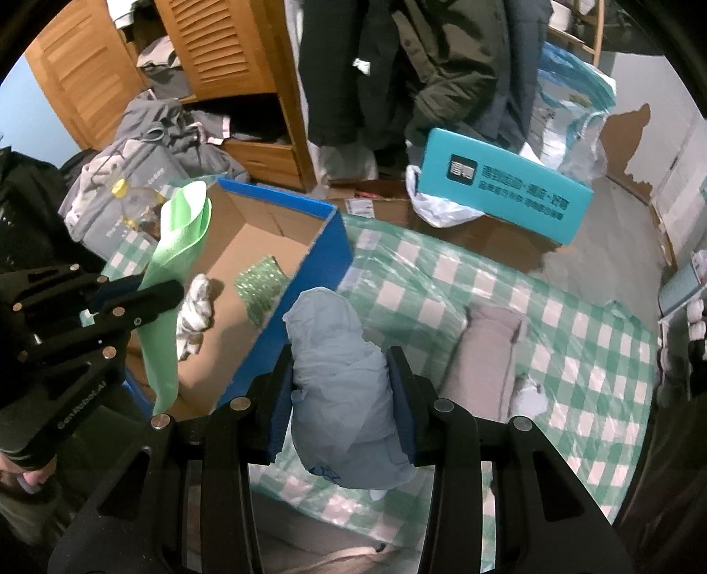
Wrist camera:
1. Tell me the distance between the camera and the surface at 547,316.
0.306 m.
2. Tell me the distance between the camera and the surface at 366,392.
0.096 m.
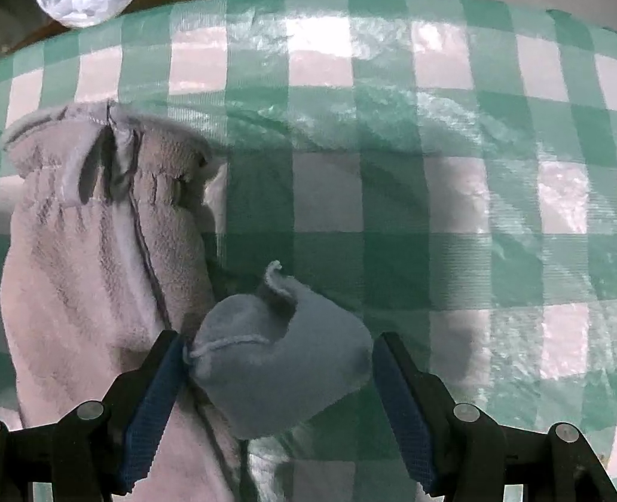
3. Tell me the distance between the camera and the surface at 203,85.
0.159 m.
4. Tell me the distance between the camera and the surface at 427,128.
0.155 m.
